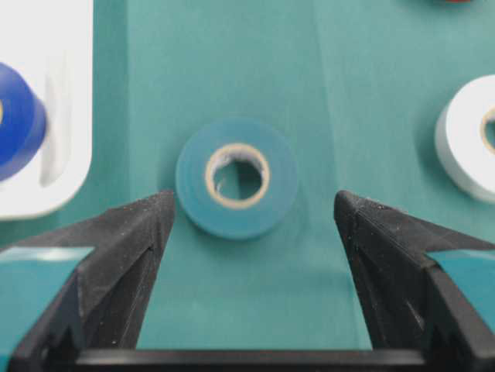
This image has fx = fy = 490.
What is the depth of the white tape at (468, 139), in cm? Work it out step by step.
Actual size ≈ 6.6 cm
Opposite edges: (464, 84), (464, 191)
Apparent size = 191 − 84 = 107 px
Depth = focal length × actual size ÷ apparent size = 490 × 6.6 ÷ 107 = 30.2 cm
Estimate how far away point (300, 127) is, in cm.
31.4
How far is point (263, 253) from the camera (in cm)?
29.0
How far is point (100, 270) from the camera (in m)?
0.104
